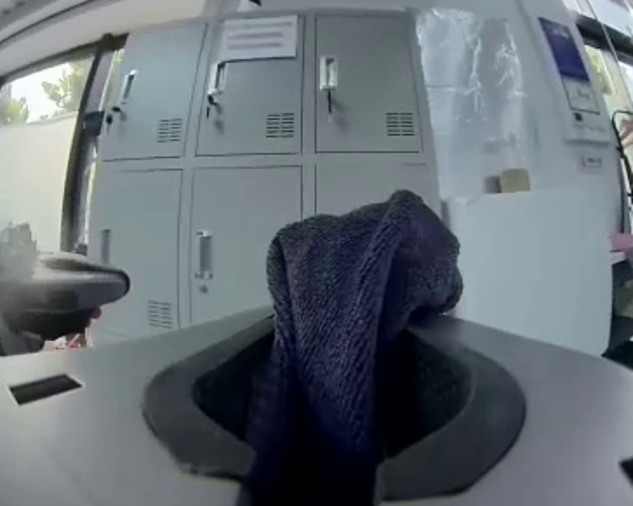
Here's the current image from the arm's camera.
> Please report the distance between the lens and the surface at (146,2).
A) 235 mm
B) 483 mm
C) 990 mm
C)
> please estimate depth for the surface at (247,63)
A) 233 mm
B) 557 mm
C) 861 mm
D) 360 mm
B)
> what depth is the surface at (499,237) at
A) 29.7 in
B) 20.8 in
B)
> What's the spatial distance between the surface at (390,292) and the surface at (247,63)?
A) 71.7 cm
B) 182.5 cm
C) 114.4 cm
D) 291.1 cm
A)
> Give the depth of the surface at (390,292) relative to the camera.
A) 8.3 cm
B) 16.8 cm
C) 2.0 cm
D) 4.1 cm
A)
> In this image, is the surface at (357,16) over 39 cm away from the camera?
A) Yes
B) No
A)
